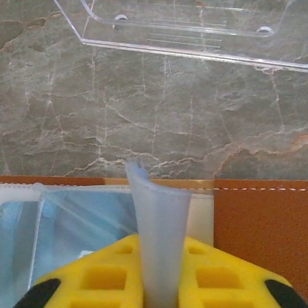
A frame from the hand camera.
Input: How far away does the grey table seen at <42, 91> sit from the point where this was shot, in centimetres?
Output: I'd estimate 12.7 centimetres.
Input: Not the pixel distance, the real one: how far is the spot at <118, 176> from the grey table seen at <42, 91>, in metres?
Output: Straight line: 0.057 metres.
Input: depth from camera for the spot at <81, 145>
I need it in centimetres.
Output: 11.7 centimetres or so.
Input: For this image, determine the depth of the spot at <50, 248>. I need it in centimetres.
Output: Somewhere near 10.5 centimetres.
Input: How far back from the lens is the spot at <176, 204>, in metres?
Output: That's 0.061 metres.
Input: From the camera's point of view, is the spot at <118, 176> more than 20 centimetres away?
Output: No.
